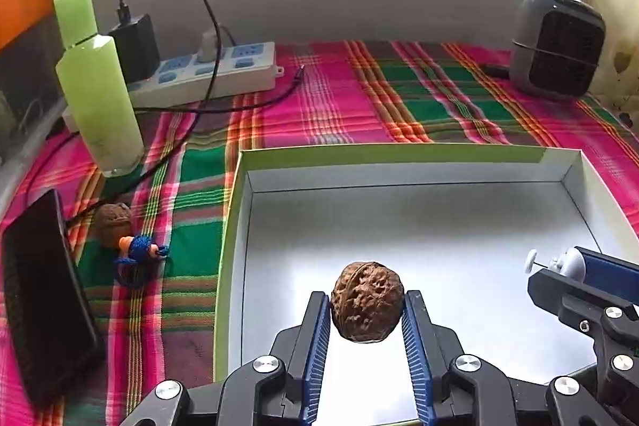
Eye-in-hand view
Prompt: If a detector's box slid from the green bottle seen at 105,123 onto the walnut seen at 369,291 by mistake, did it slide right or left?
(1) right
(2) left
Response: (1) right

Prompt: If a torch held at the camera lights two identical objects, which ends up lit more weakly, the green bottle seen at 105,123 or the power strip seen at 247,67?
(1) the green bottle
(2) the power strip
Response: (2) the power strip

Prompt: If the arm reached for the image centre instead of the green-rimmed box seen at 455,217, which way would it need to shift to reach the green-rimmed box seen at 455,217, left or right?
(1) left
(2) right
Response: (2) right

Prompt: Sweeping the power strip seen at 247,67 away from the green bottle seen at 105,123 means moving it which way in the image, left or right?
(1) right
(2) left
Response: (1) right

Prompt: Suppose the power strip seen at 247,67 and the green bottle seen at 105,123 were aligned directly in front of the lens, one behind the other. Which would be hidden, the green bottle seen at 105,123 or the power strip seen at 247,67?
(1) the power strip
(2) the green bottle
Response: (1) the power strip

